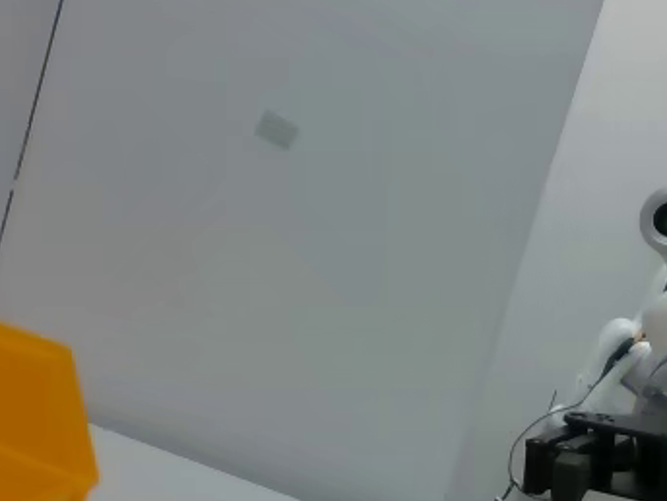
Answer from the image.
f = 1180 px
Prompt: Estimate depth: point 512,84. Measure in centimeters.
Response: 88.1

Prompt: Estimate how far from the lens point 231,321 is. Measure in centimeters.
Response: 91.3

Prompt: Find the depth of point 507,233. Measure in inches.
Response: 34.9

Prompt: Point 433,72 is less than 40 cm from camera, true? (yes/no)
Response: no

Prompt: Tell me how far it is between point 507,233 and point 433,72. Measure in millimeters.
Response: 130

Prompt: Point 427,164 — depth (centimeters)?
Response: 89.0

